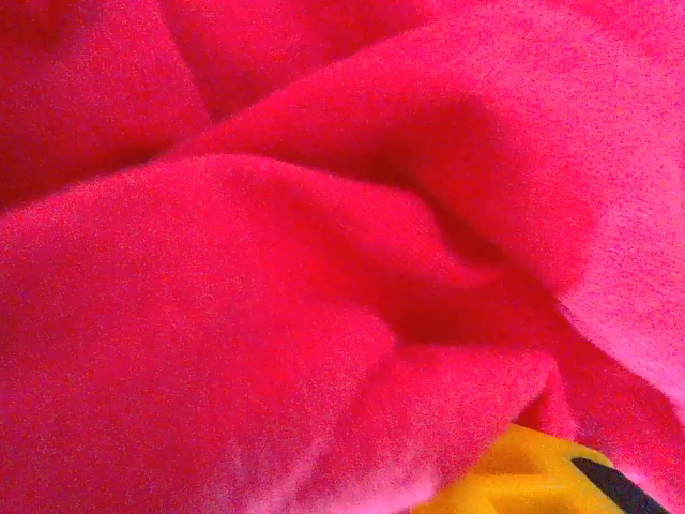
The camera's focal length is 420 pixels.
Input: Estimate how far the spot at (526, 486) lies from the spot at (448, 468) in the physical scene.
a. 0.5 inches
b. 0.9 inches
Output: a
Input: Next, the distance between the spot at (531, 469) and the spot at (268, 182).
a. 2.2 inches
b. 1.2 inches
c. 4.2 inches
Output: a
Input: What depth does the camera see the spot at (531, 469) at?
a. 2.4 inches
b. 3.5 inches
c. 5.1 inches
Output: a
